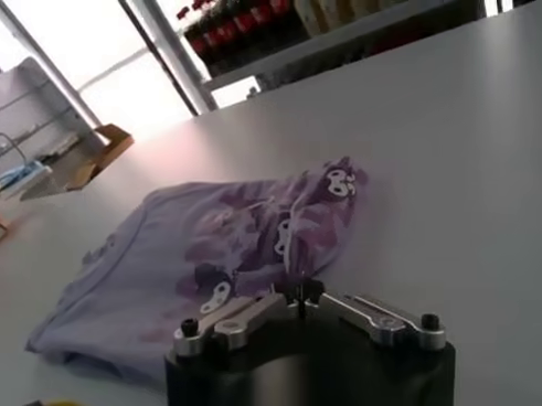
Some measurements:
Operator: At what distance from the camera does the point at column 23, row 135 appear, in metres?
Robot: 2.81 m
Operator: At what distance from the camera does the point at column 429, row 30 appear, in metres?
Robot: 1.02 m
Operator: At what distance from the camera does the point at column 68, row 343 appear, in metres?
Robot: 0.29 m
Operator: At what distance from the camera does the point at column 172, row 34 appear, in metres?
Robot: 2.04 m
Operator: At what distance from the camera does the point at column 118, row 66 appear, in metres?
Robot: 2.40 m
